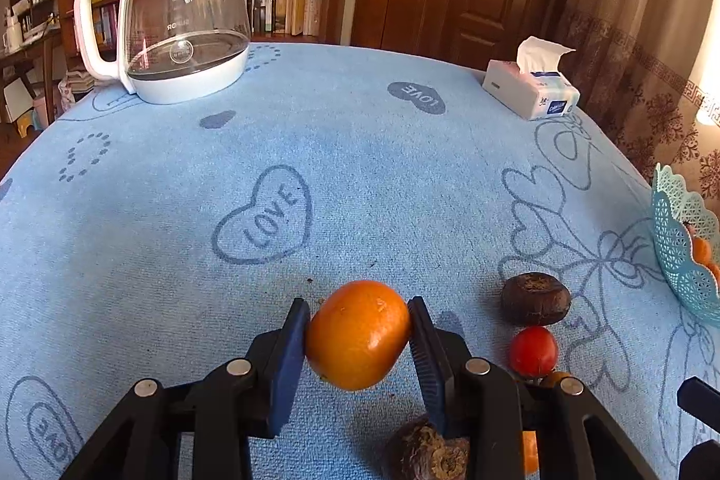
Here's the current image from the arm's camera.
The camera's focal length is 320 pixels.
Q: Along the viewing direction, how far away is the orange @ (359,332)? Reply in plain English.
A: Roughly 9.9 cm from the viewpoint.
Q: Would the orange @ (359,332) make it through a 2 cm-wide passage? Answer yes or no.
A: No
